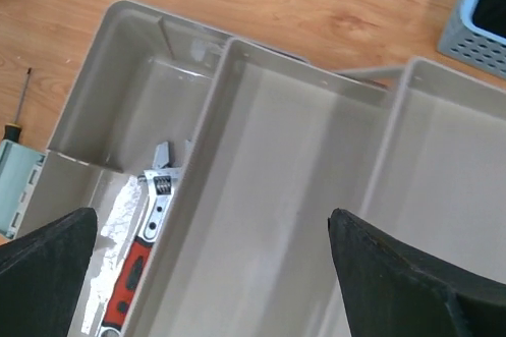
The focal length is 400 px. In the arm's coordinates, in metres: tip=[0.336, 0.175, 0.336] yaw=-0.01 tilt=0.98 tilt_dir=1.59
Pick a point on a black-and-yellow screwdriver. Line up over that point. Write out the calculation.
Black-and-yellow screwdriver: pixel (12, 128)
Spot straight below the gripper: (229, 216)
Offset right in the image ~ -0.264 m
Offset up in the image ~ 0.103 m
Image right, in the arm's axes = (cos(yaw), sin(yaw)) = (cos(-0.01), sin(-0.01)) = (1.000, -0.010)
Image up, in the arm's axes = (-sin(yaw), cos(yaw)) = (0.010, 1.000)
Move = offset right * image right + offset up * image up = -0.264 * (1.000, -0.010) + 0.103 * (0.010, 1.000) = (-0.263, 0.106) m
Target = tip + move = (0.336, 0.175) + (-0.263, 0.106) = (0.073, 0.281) m
Distance to move = sqrt((-0.263)**2 + 0.106**2) = 0.284 m
Already lined up (within 0.02 m)? 0.284 >= 0.02, so no
